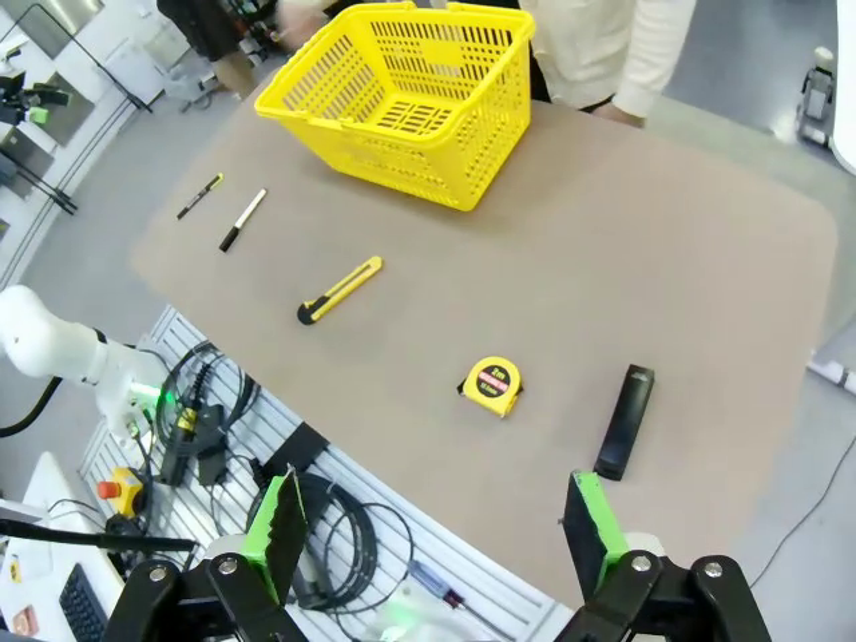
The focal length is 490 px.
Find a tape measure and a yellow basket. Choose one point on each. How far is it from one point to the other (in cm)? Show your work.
Tape measure: pixel (491, 384), depth ≈ 53.6 cm
Yellow basket: pixel (408, 96), depth ≈ 78.3 cm
Offset across the image ≈ 48.0 cm
Depth offset = 78.3 − 53.6 = 24.7 cm
Distance = √(offset across the image² + depth offset²) = √(48.0² + 24.7²) = 54.0 cm
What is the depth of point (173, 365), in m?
0.947
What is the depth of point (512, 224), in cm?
63.1
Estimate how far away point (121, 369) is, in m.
0.829
